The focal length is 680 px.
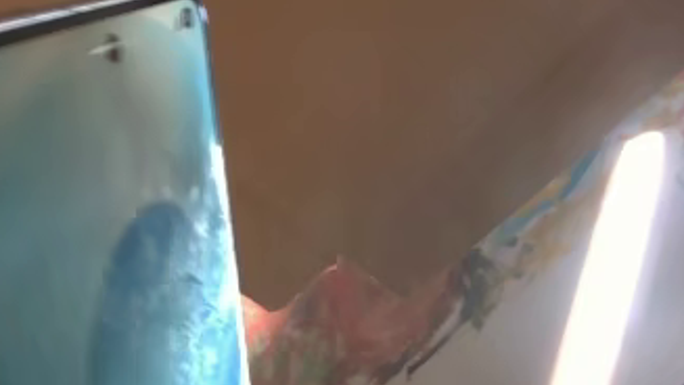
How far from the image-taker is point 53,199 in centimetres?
7.9

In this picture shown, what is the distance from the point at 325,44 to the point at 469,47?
0.615 ft

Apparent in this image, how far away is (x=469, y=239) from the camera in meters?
1.04

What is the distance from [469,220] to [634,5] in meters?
0.35

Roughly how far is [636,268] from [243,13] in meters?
2.68

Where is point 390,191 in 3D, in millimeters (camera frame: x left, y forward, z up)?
(-65, 1000, 2)

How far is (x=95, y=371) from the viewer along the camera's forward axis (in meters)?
0.09

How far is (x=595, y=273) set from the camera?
10.148 ft

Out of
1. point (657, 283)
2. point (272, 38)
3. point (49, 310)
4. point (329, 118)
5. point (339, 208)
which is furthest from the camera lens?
point (657, 283)

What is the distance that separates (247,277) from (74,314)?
0.98 m

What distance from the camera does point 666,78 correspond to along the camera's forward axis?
97.5 centimetres

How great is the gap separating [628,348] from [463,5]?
2.59 m

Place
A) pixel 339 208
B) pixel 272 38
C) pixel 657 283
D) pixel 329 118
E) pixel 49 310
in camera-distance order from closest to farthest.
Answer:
pixel 49 310 < pixel 272 38 < pixel 329 118 < pixel 339 208 < pixel 657 283

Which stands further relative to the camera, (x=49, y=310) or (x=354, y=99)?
(x=354, y=99)

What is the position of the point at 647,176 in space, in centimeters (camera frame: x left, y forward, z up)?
(-126.3, 307.0, 6.6)

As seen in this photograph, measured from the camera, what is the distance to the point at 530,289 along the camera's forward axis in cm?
313.6

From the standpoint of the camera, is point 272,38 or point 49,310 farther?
point 272,38

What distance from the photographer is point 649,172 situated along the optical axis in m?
3.07

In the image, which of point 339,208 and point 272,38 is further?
point 339,208

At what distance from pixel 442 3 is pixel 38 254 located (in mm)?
864

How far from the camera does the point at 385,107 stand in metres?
0.94

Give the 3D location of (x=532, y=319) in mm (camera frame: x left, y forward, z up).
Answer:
(-827, 3172, -563)

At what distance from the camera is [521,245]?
3.08 m
